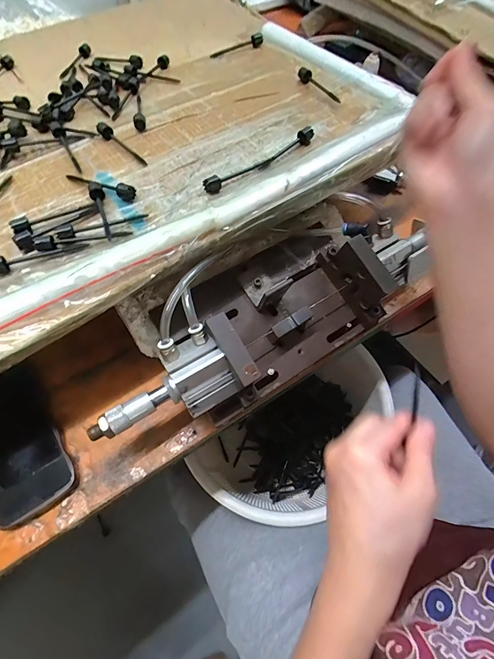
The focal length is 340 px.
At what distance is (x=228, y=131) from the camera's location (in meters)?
0.42

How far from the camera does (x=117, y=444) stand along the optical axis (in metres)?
0.37

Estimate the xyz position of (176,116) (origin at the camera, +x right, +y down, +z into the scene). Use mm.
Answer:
(-91, -273, 439)

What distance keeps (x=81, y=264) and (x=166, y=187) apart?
0.451 ft

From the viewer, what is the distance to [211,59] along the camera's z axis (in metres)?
0.53

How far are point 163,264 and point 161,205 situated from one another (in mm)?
84

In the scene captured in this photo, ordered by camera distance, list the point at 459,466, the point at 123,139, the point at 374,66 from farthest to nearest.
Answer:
the point at 374,66 → the point at 459,466 → the point at 123,139

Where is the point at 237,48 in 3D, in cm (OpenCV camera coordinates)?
(-1.5, -44.7, 54.4)

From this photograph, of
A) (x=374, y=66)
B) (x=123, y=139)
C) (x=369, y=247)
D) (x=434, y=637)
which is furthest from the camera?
(x=374, y=66)

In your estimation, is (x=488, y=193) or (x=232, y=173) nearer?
(x=488, y=193)

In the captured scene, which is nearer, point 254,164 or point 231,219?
point 231,219

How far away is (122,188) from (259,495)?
1.711 ft

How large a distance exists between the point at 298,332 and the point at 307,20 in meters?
0.86

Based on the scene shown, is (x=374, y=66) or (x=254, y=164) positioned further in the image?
(x=374, y=66)

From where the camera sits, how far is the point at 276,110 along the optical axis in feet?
1.48

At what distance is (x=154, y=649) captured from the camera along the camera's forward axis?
83.6 centimetres

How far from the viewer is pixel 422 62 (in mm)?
685

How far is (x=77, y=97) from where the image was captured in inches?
18.02

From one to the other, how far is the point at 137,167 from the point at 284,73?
28.0 cm

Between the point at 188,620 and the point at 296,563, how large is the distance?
62.8cm

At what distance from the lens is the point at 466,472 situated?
18.45 inches

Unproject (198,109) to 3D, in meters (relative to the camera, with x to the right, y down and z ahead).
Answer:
(-0.063, -0.287, 0.446)

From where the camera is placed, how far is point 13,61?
1.736 feet
